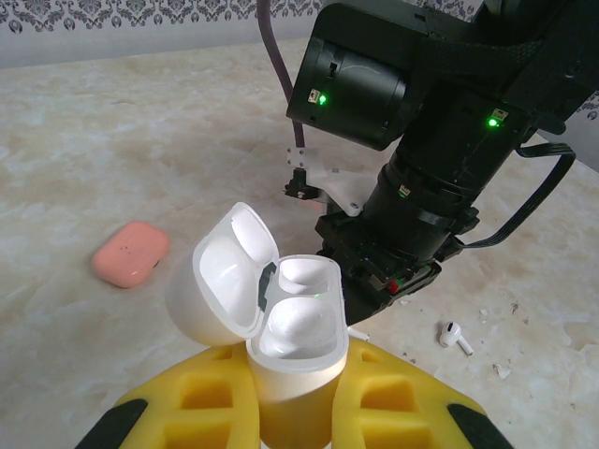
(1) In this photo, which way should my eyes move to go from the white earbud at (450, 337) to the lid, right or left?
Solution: left
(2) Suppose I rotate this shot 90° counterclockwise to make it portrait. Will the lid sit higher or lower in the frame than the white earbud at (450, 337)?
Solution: lower
